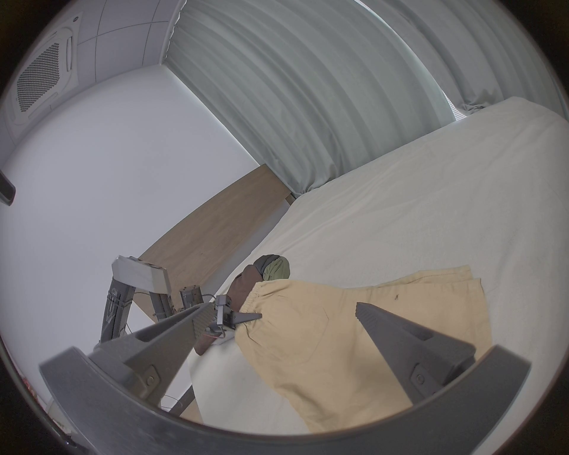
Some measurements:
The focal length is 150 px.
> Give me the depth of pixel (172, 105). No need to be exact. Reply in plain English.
Seen from the camera, pixel (172, 105) lies at a depth of 105 cm.
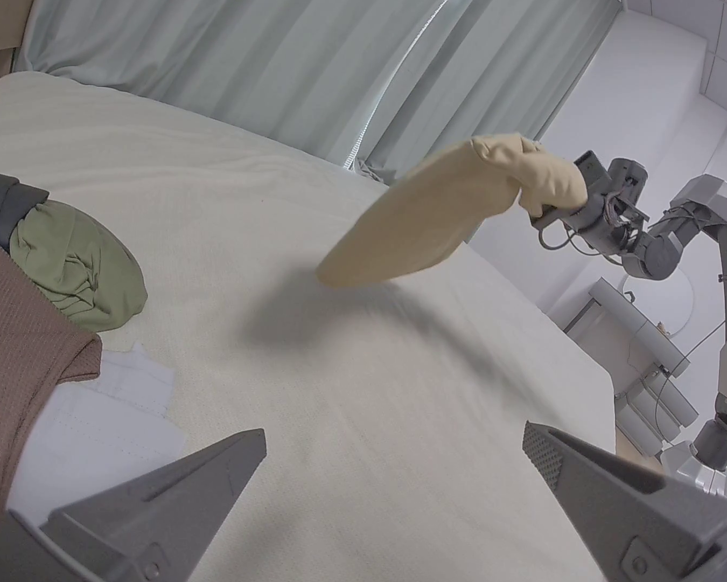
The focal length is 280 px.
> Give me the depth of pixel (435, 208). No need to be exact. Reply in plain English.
Seen from the camera, pixel (435, 208) lies at a depth of 20 cm.
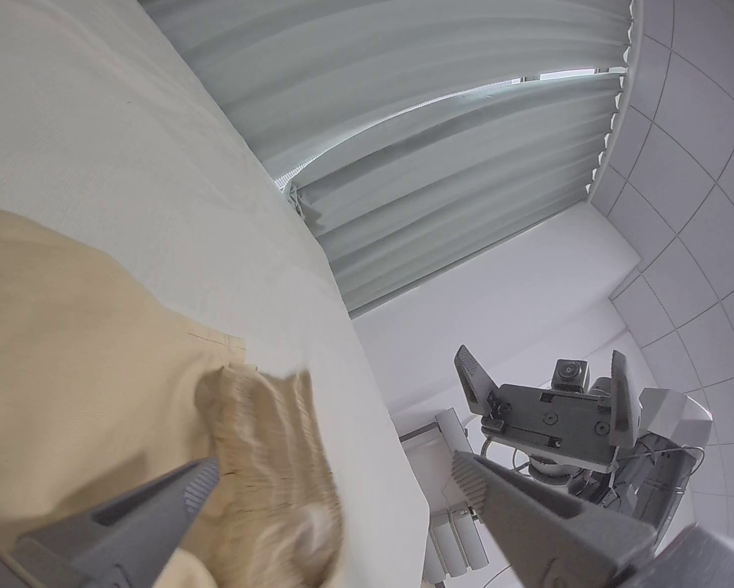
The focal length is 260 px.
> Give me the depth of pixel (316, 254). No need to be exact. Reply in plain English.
Seen from the camera, pixel (316, 254) lies at a depth of 114 cm.
